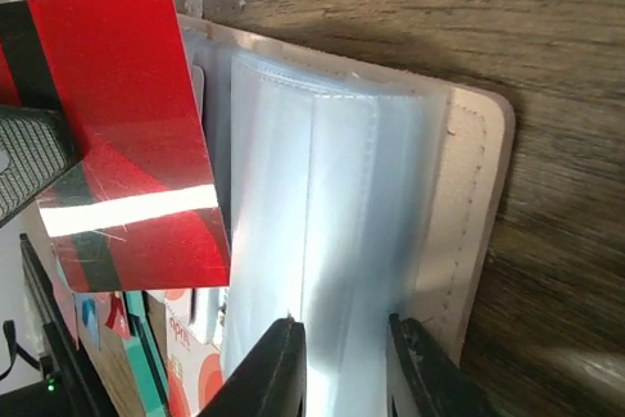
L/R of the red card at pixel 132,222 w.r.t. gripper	left
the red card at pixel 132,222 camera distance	14 cm
